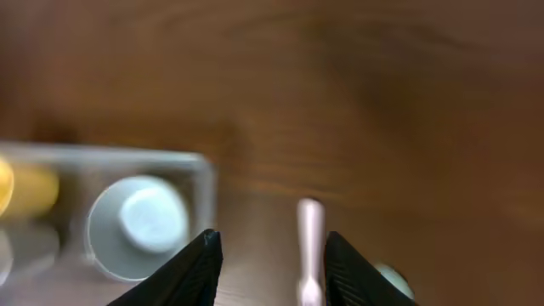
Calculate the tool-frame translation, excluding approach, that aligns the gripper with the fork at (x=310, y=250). The in-plane displacement from the gripper axis to the fork at (x=310, y=250) amounts to 55 millimetres right and 207 millimetres down.
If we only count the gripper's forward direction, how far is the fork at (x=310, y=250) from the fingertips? For the fingertips to be even with the fork at (x=310, y=250), the arm must advance 215 millimetres.
